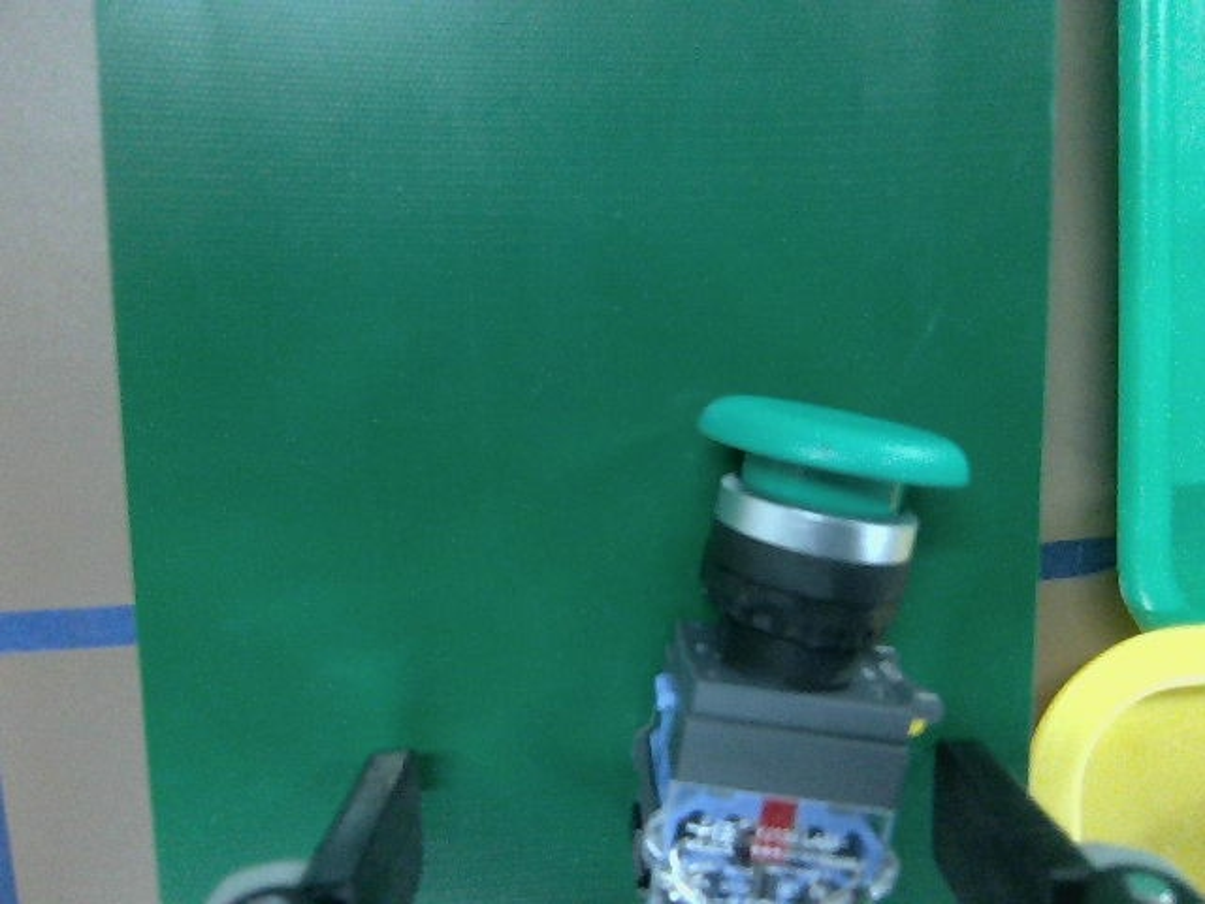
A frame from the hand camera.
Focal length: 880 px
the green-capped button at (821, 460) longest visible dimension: 40 mm
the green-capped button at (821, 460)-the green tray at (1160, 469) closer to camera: the green-capped button
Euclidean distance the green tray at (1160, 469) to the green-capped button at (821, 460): 117 mm
